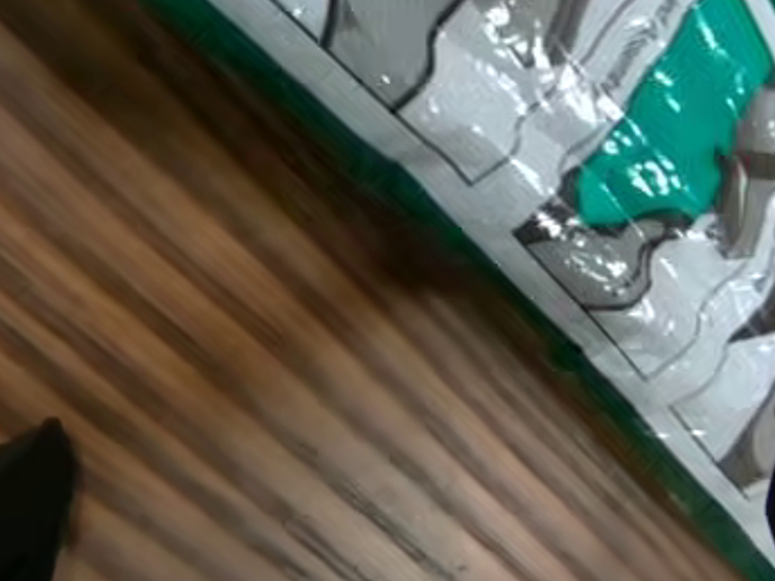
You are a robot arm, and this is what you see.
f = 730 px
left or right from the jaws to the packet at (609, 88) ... right
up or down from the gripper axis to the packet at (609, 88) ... up
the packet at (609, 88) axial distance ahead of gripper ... 24 millimeters
